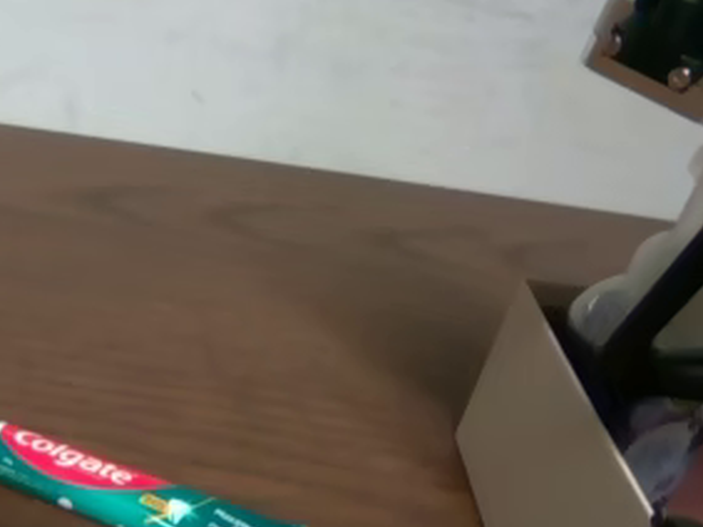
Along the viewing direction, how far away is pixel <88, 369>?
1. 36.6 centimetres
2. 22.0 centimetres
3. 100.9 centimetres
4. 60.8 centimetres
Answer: 1
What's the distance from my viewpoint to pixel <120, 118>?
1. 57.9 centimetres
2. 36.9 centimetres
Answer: 1
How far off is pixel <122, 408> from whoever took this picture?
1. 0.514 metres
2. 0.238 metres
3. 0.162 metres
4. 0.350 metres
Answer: 4
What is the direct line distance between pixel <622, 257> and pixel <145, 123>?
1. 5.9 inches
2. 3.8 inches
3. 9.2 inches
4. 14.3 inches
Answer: 4
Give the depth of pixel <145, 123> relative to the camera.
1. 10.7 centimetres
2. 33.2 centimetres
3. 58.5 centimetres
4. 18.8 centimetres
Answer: 3
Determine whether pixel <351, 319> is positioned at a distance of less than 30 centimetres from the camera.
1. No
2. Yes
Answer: 1
